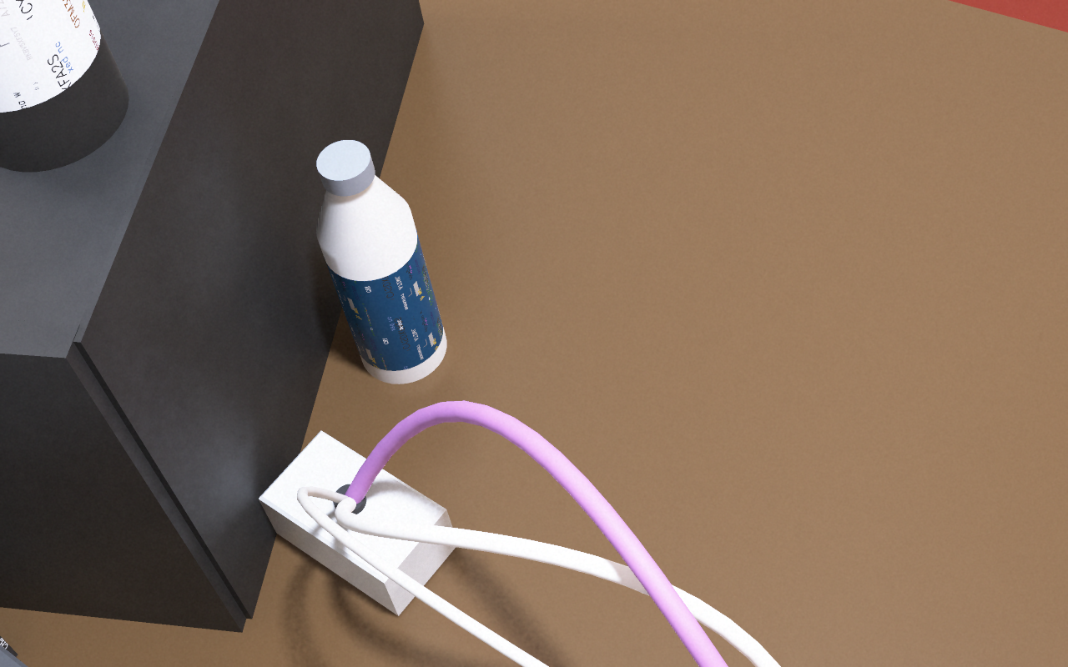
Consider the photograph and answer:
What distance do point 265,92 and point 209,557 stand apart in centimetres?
25.7

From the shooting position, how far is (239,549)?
0.837 meters

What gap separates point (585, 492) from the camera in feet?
2.132

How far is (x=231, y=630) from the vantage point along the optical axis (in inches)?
33.80

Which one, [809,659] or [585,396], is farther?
[585,396]

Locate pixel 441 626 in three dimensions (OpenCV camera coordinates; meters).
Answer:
(-0.052, 0.166, 0.846)

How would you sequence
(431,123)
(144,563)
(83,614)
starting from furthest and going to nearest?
1. (431,123)
2. (83,614)
3. (144,563)

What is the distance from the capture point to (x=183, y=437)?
752 millimetres

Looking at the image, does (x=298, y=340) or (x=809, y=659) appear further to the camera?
(x=298, y=340)

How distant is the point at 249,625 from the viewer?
33.88 inches

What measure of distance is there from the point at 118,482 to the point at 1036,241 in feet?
1.920

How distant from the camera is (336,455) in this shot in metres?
0.867

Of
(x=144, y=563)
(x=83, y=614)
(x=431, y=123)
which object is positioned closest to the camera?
(x=144, y=563)

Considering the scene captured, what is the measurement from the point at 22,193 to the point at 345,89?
0.309 meters

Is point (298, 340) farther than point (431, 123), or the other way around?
point (431, 123)

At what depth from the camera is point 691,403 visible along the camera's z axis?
91.4cm

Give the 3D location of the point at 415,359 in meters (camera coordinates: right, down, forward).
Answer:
(-0.073, 0.016, 0.931)

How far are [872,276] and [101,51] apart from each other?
0.500 meters

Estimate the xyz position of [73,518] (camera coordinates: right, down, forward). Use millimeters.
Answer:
(-236, 95, 768)

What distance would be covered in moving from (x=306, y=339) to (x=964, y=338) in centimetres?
40.4

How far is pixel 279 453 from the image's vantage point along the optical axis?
0.889 metres

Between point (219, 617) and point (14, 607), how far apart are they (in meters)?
0.134

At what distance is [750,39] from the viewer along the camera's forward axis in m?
1.092
